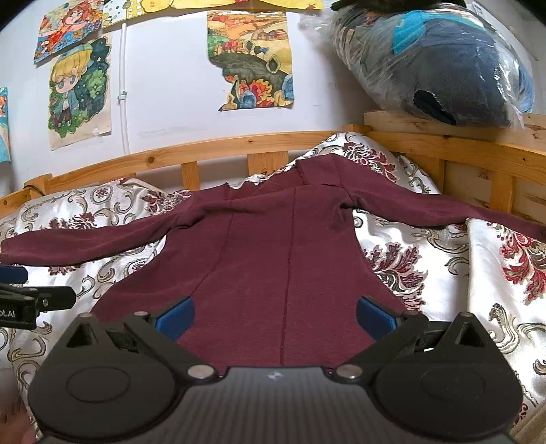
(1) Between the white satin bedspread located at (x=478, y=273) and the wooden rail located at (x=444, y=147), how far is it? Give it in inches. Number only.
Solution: 14.9
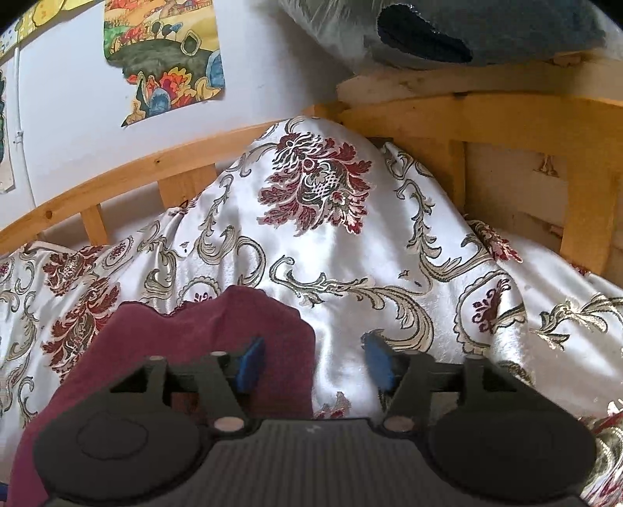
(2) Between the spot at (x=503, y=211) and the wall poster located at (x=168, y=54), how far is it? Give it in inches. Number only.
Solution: 27.1
